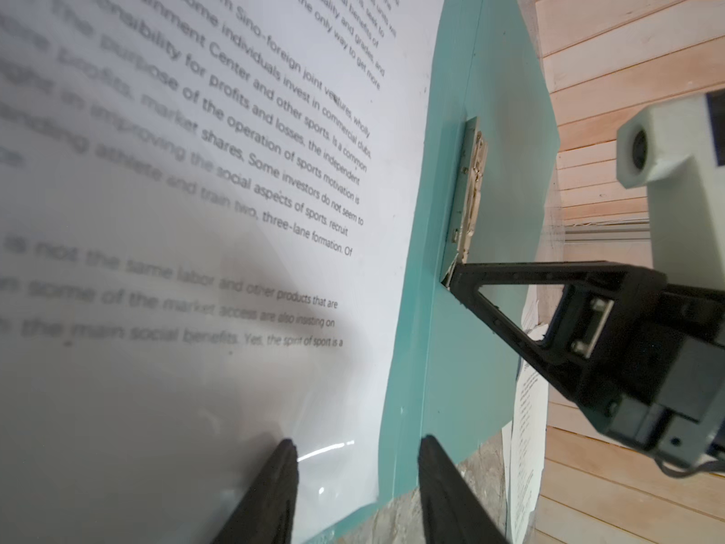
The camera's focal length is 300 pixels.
Along the viewing direction, how far away is the files at (166, 189) (mm)? Tell me briefly.
66 mm or so.
does the point at (452, 53) exceed 86 mm in distance from the camera
yes
Tell me how far into the scene the point at (103, 429) sits, measured from the camera. Use mm. Tell me briefly.
The point at (103, 429) sits about 58 mm away.
